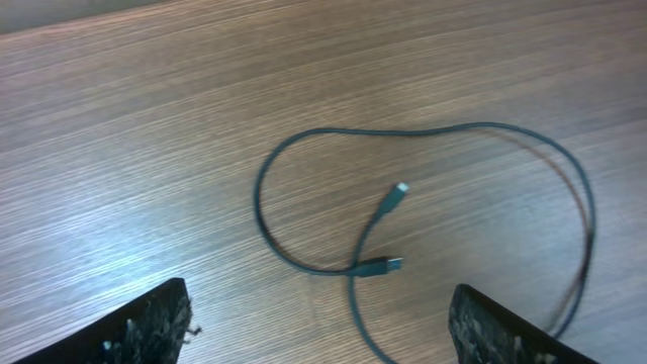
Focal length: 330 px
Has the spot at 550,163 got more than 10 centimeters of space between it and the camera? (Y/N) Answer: Y.
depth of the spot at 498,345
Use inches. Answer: Approx. 2.8 inches.
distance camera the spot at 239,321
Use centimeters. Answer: Approx. 26.4 centimeters.
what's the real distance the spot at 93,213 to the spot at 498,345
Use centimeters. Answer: Approx. 30.6 centimeters.
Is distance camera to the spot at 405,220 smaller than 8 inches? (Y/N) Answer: N.
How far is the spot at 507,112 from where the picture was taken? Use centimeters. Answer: Approx. 31.5 centimeters.
